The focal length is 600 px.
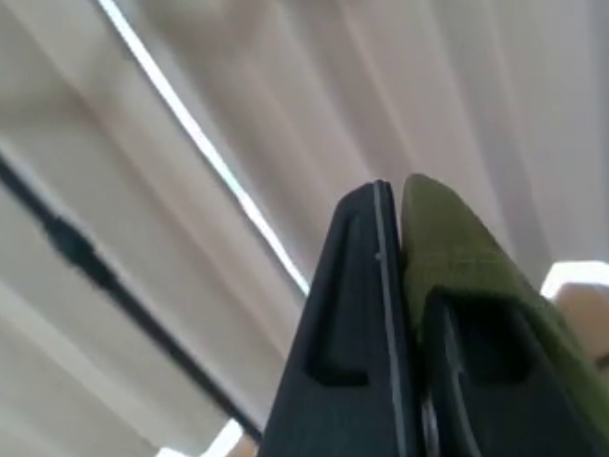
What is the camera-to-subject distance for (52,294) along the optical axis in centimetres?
94.0

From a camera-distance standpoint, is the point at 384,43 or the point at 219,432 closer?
the point at 384,43

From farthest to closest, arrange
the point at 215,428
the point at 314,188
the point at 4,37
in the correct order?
the point at 215,428, the point at 314,188, the point at 4,37

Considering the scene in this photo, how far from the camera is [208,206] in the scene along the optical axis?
89.8 centimetres

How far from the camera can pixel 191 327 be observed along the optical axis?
3.370 ft

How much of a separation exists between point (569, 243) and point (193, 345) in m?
0.698

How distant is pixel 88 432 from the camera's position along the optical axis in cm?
116.4

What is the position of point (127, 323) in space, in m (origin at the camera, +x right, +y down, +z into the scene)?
(-0.289, 0.157, 1.004)

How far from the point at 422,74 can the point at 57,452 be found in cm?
98.9

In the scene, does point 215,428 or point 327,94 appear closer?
point 327,94

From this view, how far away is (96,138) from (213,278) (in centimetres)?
28.7

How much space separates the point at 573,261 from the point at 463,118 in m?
0.412

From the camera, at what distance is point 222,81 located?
765 mm

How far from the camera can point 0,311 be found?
37.92 inches

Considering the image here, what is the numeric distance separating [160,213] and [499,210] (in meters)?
0.545

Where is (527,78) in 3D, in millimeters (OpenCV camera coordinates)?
(322, -218, 842)

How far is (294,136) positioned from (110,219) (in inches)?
11.29

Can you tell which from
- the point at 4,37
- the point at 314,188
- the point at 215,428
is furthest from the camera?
the point at 215,428

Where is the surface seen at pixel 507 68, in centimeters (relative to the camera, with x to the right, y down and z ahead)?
(28.8, -22.7, 82.9)

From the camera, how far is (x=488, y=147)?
35.84 inches

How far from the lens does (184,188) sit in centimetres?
87.3

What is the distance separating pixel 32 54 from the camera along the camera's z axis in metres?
0.717

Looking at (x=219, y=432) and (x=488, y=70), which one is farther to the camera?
(x=219, y=432)
